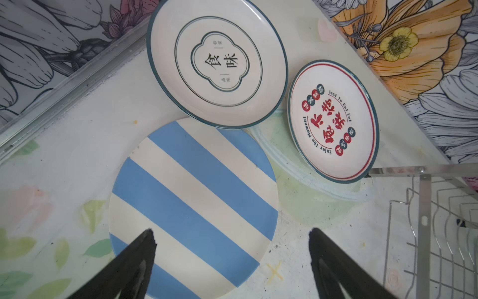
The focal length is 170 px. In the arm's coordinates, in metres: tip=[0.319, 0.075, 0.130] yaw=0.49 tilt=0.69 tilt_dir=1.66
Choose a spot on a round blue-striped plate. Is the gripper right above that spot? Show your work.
Round blue-striped plate: at (195, 188)
Spot straight below the gripper: (204, 204)
Offset right in the image ≈ -0.012 m
Offset up in the image ≈ 0.019 m
Image right, in the arm's axes = (cos(yaw), sin(yaw)) = (cos(0.49), sin(0.49)) = (0.882, 0.471)
Image up, in the arm's axes = (-sin(yaw), cos(yaw)) = (-0.471, 0.882)
Move = offset right · image right + offset up · image up = -0.012 · (0.882, 0.471) + 0.019 · (-0.471, 0.882) = (-0.020, 0.011) m
Goal = tip + move = (0.319, 0.075) + (-0.020, 0.011) = (0.299, 0.086) m
Distance to move = √((-0.020)² + 0.011²) = 0.023 m
Lined up (within 0.02 m)? 0.023 ≥ 0.02, so no
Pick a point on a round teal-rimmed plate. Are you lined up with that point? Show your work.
Round teal-rimmed plate: at (216, 53)
Spot straight below the gripper: (204, 204)
Offset right in the image ≈ 0.014 m
Offset up in the image ≈ 0.196 m
Image right, in the arm's axes = (cos(yaw), sin(yaw)) = (cos(0.49), sin(0.49)) = (0.882, 0.471)
Image up, in the arm's axes = (-sin(yaw), cos(yaw)) = (-0.471, 0.882)
Move = offset right · image right + offset up · image up = 0.014 · (0.882, 0.471) + 0.196 · (-0.471, 0.882) = (-0.080, 0.179) m
Goal = tip + move = (0.319, 0.075) + (-0.080, 0.179) = (0.239, 0.254) m
Distance to move = √((-0.080)² + 0.179²) = 0.196 m
Lined up (within 0.02 m)? 0.196 ≥ 0.02, so no
